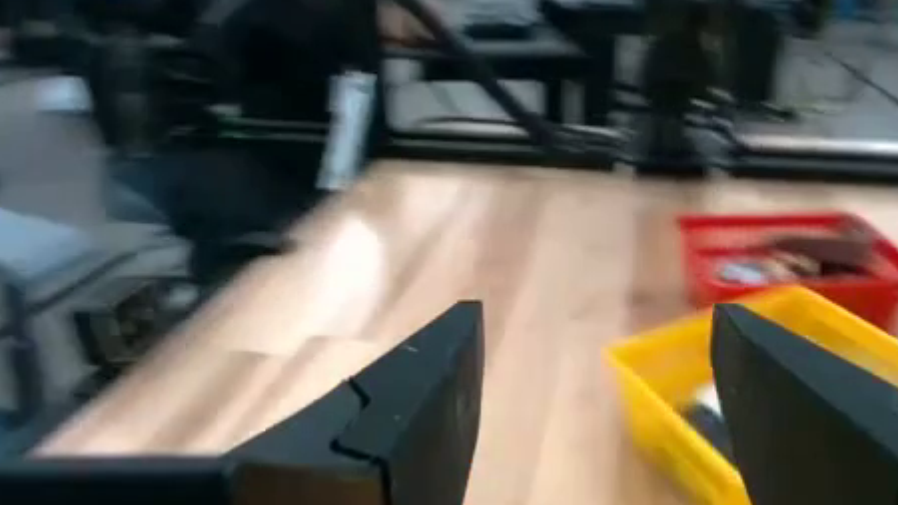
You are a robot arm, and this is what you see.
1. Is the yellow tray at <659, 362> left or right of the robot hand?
Right
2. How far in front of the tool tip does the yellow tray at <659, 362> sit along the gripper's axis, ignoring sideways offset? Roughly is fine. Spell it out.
Two hundred twenty-four millimetres
